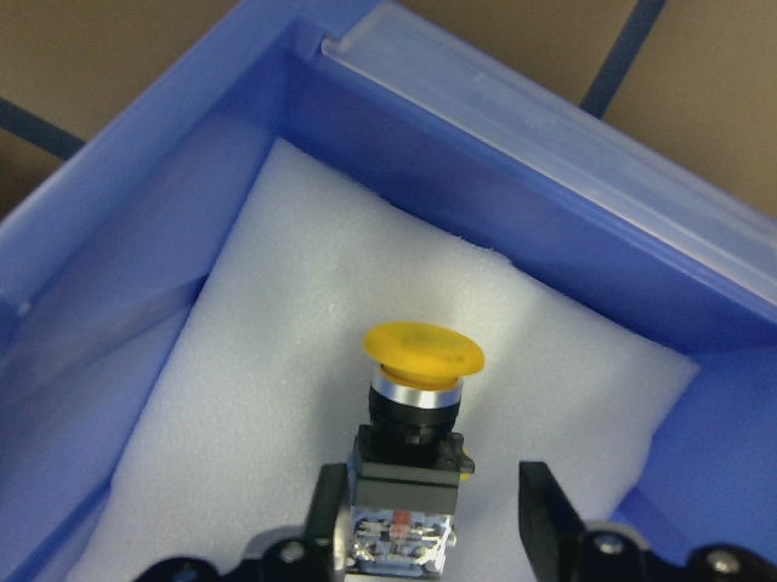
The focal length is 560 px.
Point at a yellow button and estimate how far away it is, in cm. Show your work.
Pixel: (425, 357)
Edge pixels: (364, 342), (480, 369)
Size in the image = √((480 − 364)² + (369 − 342)²) = 119 px
Physical size ≈ 3.7 cm
Distance = focal length × physical size ÷ size in the image = 560 × 3.7 ÷ 119 = 17.4 cm
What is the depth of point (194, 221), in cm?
14.7
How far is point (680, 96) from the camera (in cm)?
22.0
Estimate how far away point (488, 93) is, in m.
0.16
